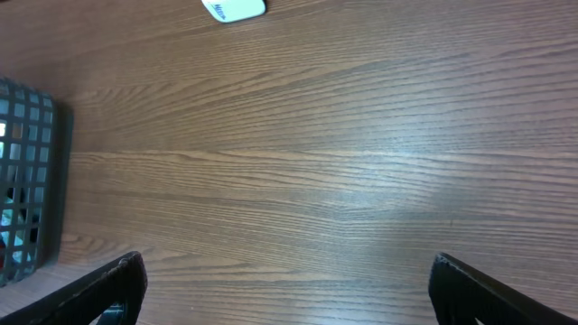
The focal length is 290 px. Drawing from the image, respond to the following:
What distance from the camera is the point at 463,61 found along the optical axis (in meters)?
0.353

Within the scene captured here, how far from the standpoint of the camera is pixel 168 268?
474mm

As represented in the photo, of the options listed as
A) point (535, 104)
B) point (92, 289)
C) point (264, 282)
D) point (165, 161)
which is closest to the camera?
point (92, 289)

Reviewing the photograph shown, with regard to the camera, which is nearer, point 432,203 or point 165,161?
point 432,203

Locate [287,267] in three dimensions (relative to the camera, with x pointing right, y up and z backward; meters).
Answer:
(0.002, -0.147, -0.405)

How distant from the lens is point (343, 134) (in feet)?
1.299

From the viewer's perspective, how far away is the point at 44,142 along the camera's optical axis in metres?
0.531

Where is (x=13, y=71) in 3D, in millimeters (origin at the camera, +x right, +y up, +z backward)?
(-638, 210, -681)

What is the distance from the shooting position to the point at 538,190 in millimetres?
316

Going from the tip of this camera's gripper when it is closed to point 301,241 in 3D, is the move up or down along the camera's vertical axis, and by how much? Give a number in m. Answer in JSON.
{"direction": "down", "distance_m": 0.075}

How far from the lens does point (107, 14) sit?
586mm

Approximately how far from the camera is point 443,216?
34.5 centimetres

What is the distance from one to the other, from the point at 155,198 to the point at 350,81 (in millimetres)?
368

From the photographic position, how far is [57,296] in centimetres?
6.5

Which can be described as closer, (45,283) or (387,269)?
(387,269)

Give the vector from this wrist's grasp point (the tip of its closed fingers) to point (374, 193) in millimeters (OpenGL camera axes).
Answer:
(113, -7, -281)

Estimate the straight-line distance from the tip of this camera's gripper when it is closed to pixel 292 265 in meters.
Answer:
0.328

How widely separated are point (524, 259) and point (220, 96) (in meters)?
0.448

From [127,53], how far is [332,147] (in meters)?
0.439

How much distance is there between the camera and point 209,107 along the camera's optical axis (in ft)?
1.559

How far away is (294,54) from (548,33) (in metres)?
0.301

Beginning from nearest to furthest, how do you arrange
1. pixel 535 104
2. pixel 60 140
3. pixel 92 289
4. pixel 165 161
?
pixel 92 289 → pixel 535 104 → pixel 165 161 → pixel 60 140

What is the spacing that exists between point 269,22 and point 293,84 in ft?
0.371

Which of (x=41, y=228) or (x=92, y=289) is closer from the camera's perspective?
(x=92, y=289)

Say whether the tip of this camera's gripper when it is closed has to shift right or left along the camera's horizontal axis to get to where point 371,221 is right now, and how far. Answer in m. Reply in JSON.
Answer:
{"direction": "right", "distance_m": 0.109}

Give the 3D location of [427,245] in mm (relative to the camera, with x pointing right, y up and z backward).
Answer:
(169, -100, -349)

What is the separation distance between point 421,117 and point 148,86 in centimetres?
45.6
